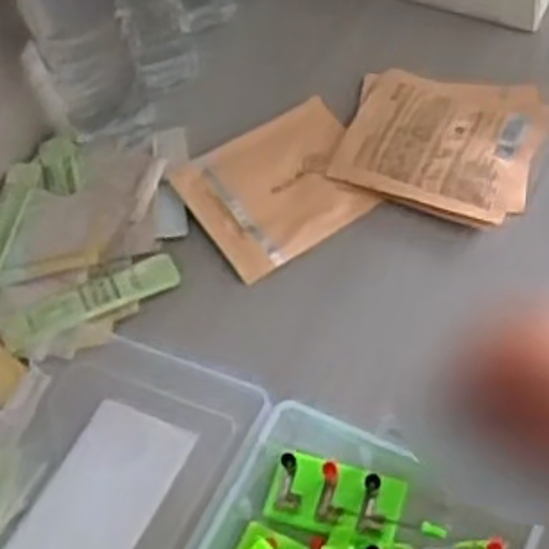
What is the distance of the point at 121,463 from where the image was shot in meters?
0.605

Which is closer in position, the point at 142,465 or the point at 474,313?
the point at 142,465

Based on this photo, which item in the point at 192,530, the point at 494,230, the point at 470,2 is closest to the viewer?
the point at 192,530

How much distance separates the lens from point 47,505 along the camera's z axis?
23.80 inches

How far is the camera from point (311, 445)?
59.8 centimetres

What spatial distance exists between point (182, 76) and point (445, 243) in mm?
242

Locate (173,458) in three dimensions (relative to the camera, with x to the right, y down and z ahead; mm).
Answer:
(-56, 103, 595)

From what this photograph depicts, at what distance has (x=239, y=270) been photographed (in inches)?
26.43

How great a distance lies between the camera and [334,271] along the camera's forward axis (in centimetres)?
67.3

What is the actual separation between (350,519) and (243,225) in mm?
219

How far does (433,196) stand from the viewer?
0.663m

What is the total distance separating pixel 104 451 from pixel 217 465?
7.1 cm

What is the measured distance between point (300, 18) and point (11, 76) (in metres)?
0.237

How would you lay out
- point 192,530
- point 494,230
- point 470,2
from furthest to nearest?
point 470,2
point 494,230
point 192,530

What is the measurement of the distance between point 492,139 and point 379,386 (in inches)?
7.37

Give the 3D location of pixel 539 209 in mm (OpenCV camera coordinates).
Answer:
(178, -43, 664)

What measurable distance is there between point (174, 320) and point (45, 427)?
102mm

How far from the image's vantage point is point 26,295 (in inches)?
26.21

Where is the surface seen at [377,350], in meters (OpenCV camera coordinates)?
(0.069, 0.050, 0.675)

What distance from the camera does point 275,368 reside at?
672 mm

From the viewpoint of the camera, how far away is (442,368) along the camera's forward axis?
67.3cm

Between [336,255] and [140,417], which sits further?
[336,255]

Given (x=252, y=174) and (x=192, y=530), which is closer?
(x=192, y=530)
